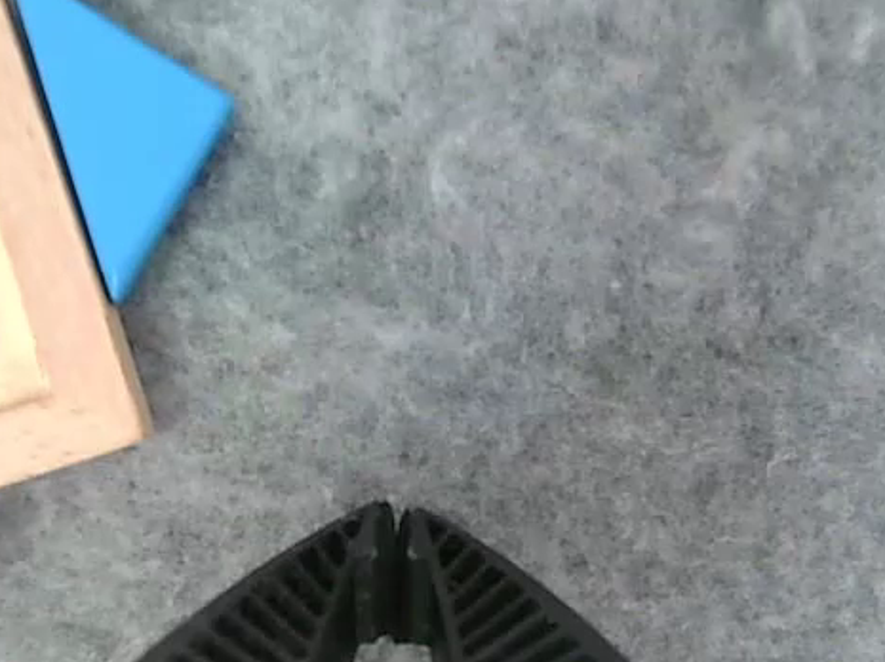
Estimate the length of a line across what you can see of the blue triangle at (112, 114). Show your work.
Physical size ≈ 2.3 cm
Endpoints: (57, 132), (211, 83)
Size in the image = √((211 - 57)² + (132 - 83)²) = 162 px
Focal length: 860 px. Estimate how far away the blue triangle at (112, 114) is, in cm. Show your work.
Distance from the camera = focal length × physical size / size in the image = 860 × 2.3 / 162 = 12.2 cm
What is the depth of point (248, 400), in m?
0.133
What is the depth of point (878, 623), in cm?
15.1
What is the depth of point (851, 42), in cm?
15.1
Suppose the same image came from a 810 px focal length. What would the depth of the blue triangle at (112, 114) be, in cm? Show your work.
Distance from the camera = focal length × physical size / size in the image = 810 × 2.3 / 162 = 11.5 cm
